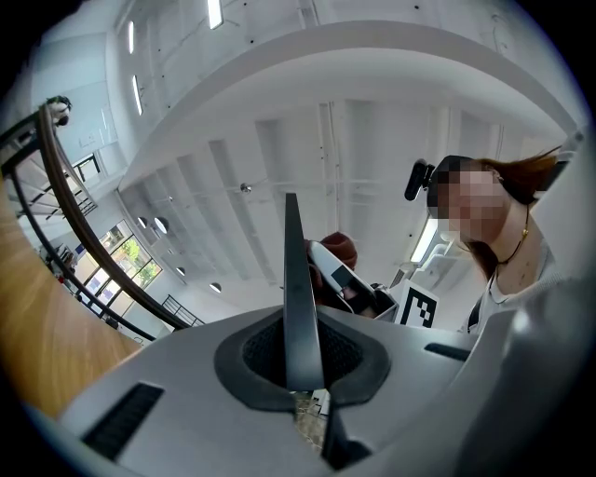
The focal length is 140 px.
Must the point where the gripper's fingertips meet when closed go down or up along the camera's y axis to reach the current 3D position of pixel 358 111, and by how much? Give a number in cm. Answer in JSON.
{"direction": "up", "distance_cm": 190.4}

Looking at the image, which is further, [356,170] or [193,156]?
[193,156]

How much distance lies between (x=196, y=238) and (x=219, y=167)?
10.568 feet

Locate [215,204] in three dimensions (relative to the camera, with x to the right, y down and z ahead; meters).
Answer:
(-2.406, -0.990, 3.772)

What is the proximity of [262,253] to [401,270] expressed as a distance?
3953 mm

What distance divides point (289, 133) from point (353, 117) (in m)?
1.084

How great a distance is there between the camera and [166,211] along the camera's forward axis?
4465 mm

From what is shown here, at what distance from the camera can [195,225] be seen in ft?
14.704

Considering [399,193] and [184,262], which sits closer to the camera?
[399,193]

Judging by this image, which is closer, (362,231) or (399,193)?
(399,193)

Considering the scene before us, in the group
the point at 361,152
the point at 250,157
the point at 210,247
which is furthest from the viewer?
the point at 210,247

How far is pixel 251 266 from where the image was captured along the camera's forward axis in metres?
5.110

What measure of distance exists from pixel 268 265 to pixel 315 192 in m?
3.245

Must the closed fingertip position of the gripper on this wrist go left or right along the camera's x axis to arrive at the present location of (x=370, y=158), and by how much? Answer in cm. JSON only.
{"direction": "right", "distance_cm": 114.8}

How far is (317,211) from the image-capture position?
292.1 cm

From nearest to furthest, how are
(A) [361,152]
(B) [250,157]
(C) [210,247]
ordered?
1. (A) [361,152]
2. (B) [250,157]
3. (C) [210,247]

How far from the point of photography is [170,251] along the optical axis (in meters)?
5.260

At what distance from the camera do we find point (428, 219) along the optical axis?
1.578 m

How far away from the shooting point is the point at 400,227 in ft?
7.950

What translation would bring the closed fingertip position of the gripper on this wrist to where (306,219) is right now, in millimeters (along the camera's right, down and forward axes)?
(202, -475, 3043)

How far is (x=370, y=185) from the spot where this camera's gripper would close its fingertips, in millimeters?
2620

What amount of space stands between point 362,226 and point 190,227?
223.76 inches

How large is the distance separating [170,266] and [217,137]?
263.90 inches

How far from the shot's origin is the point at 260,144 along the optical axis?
7.931 ft

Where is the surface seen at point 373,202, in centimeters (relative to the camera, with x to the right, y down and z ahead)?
(139.4, -64.9, 236.4)

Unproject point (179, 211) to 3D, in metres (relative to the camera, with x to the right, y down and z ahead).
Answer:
(-4.369, -0.969, 4.303)

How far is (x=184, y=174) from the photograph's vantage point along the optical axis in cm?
337.4
